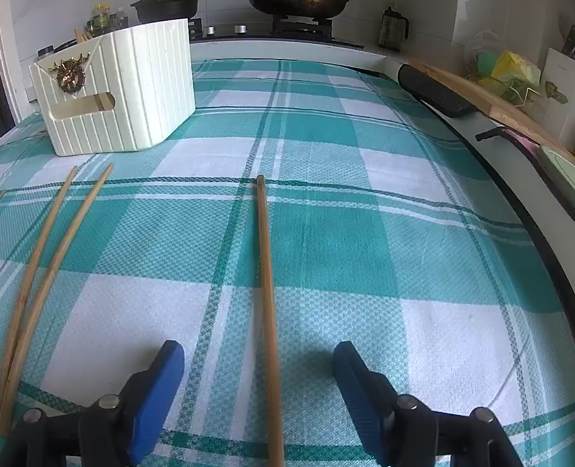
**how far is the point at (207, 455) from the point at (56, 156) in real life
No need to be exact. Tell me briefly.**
It comes to 351 mm.

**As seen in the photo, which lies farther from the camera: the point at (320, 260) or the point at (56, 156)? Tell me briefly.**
the point at (56, 156)

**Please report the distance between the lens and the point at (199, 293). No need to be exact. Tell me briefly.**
Looks like 135 mm.

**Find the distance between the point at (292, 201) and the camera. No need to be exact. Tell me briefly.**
I'd say 194 mm.

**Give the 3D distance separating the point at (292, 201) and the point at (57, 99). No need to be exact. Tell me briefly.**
About 262 mm apart.

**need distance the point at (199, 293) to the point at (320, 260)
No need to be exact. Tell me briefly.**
Roughly 68 mm.

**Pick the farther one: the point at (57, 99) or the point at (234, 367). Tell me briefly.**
The point at (57, 99) sits farther back.

